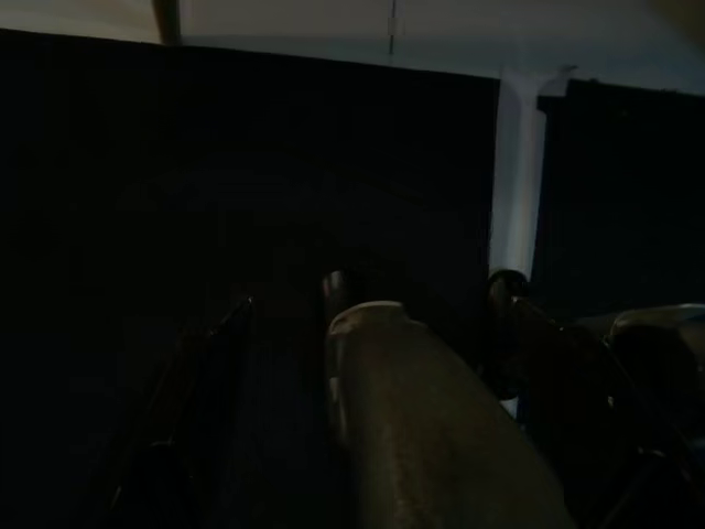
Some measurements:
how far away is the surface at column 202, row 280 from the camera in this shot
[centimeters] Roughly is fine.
63 centimeters

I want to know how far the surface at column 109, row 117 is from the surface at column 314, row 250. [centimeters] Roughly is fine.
33 centimeters

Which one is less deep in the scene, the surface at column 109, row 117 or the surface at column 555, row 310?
the surface at column 109, row 117

